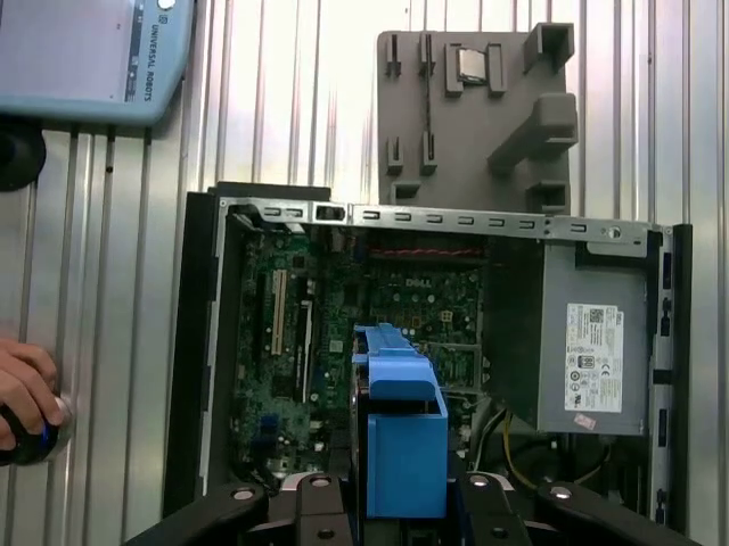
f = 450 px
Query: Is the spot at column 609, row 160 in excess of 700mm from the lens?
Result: No
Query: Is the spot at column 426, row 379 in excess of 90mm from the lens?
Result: Yes
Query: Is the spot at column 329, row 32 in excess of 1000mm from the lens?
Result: No
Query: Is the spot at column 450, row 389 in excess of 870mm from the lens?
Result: No
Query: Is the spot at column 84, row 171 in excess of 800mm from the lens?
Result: No
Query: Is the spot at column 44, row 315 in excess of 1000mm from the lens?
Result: No
